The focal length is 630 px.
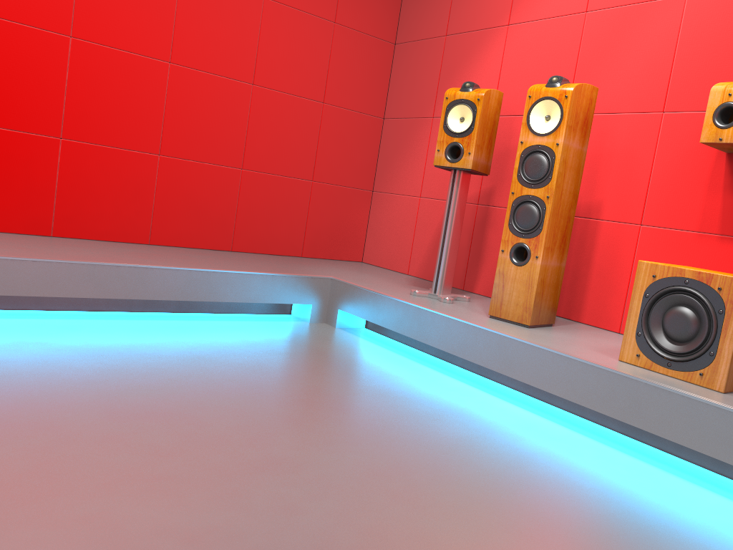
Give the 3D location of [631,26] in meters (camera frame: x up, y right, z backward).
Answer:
(1.15, 1.22, -2.93)

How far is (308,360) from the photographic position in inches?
101

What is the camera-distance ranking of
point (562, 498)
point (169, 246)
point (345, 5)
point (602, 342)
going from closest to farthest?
point (562, 498)
point (602, 342)
point (169, 246)
point (345, 5)

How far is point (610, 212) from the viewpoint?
2.96 meters

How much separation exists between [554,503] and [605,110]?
6.83 feet

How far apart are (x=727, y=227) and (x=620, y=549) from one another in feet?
5.47

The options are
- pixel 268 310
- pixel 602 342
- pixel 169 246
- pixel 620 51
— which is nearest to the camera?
pixel 602 342

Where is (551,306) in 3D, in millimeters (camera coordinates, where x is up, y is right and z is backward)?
(-139, 805, -2763)

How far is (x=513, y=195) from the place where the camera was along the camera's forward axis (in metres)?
2.71

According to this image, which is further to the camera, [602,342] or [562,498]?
[602,342]

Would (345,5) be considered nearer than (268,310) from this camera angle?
No

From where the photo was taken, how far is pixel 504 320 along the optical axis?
108 inches

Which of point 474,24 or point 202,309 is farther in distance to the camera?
point 474,24

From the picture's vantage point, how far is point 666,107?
278cm

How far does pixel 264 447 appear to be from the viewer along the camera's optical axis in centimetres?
164

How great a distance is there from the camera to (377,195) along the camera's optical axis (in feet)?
14.3

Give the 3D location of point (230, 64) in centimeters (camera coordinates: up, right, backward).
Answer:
(121, -78, -365)

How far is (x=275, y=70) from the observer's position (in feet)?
12.5

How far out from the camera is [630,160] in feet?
9.52

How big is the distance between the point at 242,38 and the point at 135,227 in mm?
1246

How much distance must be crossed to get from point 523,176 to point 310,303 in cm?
127

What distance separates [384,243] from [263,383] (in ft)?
7.33

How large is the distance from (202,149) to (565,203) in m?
2.07
